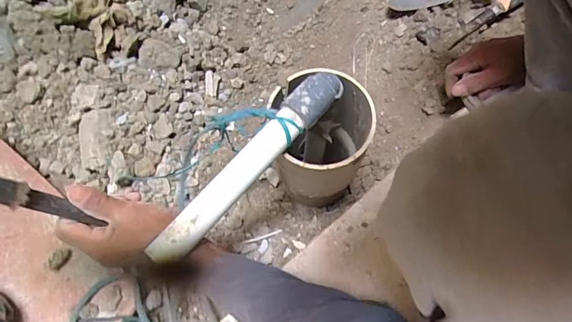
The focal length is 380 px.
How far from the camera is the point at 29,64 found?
0.642 meters

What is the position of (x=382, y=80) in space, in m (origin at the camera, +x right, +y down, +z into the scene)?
(0.172, -0.143, 0.673)

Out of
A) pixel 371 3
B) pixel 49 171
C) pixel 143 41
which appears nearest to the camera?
pixel 49 171

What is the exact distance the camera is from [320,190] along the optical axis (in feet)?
1.687

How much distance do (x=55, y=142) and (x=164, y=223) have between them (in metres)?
0.352

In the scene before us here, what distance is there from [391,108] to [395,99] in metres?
0.017

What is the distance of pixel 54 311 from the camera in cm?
51.9

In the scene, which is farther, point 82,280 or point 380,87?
point 380,87

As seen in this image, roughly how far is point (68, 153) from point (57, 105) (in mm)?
90

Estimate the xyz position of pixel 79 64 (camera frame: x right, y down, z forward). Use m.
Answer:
(-0.350, -0.164, 0.641)

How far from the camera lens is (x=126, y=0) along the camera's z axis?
0.633 meters

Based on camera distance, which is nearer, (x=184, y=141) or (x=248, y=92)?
(x=184, y=141)

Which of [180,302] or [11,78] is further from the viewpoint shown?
[11,78]

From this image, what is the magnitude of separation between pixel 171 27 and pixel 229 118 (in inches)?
13.08

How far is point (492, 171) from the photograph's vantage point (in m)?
0.146

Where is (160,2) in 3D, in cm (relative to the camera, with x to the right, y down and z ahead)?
(-21.8, -27.5, 65.7)

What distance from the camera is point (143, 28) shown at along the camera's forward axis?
2.144 feet

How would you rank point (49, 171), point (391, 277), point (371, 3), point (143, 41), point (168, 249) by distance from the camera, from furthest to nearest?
point (371, 3)
point (143, 41)
point (49, 171)
point (391, 277)
point (168, 249)

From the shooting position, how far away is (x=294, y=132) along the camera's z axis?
39.2 centimetres

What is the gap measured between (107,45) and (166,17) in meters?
0.111

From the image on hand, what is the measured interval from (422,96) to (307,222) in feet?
0.958

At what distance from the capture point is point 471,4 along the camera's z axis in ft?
2.347

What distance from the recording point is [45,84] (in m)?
0.636
